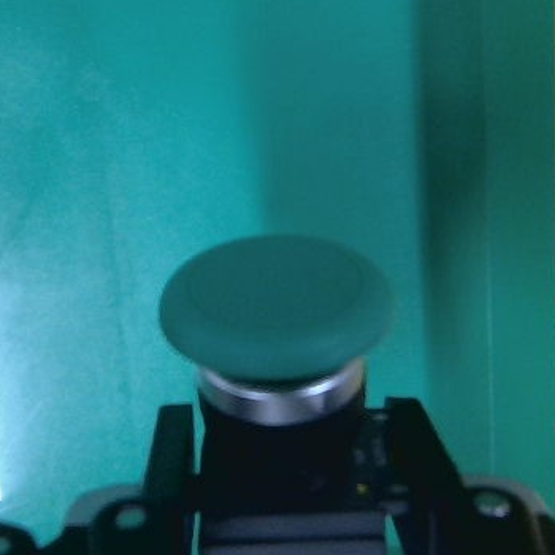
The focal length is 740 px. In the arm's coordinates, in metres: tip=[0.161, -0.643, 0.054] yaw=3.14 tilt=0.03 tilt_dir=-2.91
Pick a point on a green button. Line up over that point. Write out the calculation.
Green button: at (278, 306)
Where the gripper would land: (287, 444)
Error right in the picture ≈ -0.003 m
Error up in the picture ≈ 0.038 m
Picture right, in the arm's axes = (cos(yaw), sin(yaw)) = (cos(3.14), sin(3.14)) = (-1.000, 0.002)
Picture up, in the arm's axes = (-sin(yaw), cos(yaw)) = (-0.002, -1.000)
Move = error right · picture right + error up · picture up = -0.003 · (-1.000, 0.002) + 0.038 · (-0.002, -1.000) = (0.003, -0.038) m
Target = tip + move = (0.161, -0.643) + (0.003, -0.038) = (0.164, -0.681) m
Distance to move = √(0.003² + (-0.038)²) = 0.038 m
Lined up before the move (within 0.02 m)? 0.038 ≥ 0.02, so no
